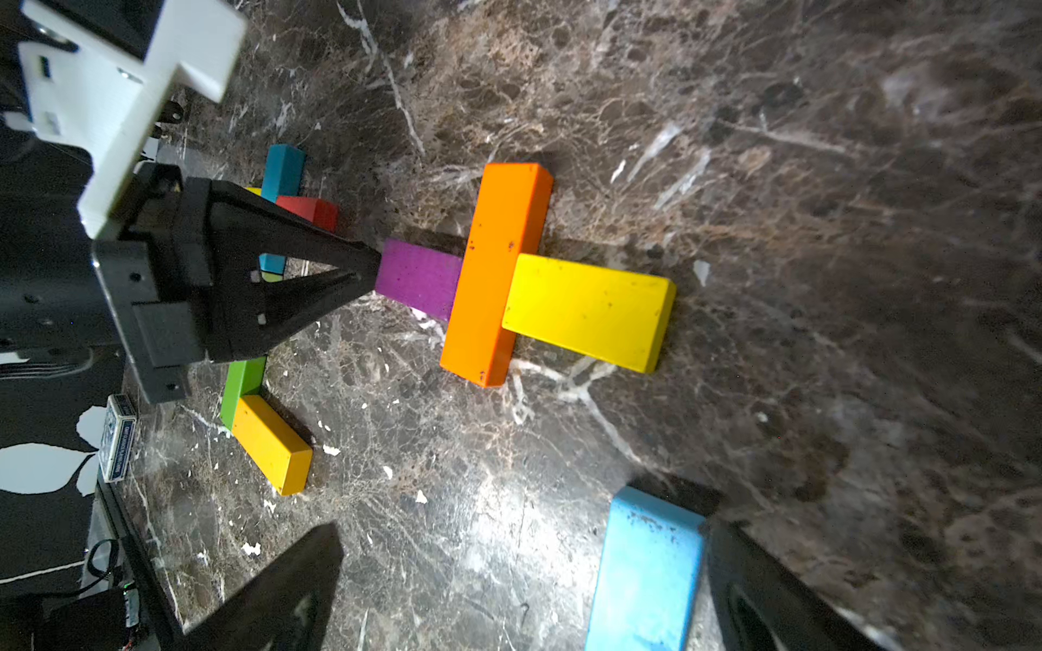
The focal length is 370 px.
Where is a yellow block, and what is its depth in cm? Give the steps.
Location: (586, 310)
Endpoints: (510, 286), (666, 329)
Span in the image = √((666 - 510)² + (329 - 286)²) = 162 px
True span ≈ 6.1 cm
Depth = focal length × true span / span in the image = 370 × 6.1 / 162 = 13.9 cm
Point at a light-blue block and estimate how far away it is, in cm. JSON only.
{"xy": [649, 568], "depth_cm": 11.4}
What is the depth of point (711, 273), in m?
0.123
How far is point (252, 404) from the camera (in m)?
0.278
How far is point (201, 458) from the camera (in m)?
0.358
